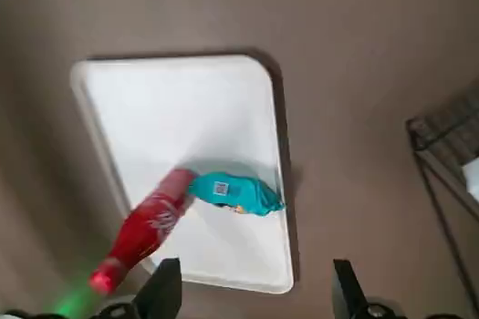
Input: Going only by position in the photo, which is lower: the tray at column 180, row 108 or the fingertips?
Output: The fingertips are lower in the photo.
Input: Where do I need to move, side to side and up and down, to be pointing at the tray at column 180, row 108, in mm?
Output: 116 mm left and 68 mm up should do it.
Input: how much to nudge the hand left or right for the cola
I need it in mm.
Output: 142 mm left, roughly.
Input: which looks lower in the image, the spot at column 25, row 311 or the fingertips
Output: The spot at column 25, row 311 is lower in the image.
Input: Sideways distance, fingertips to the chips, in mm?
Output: About 45 mm left.
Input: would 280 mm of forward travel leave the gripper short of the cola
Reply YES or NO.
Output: NO
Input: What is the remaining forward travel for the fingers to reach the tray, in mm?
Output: 301 mm or so.
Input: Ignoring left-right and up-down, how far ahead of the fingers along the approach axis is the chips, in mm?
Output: It's 291 mm.
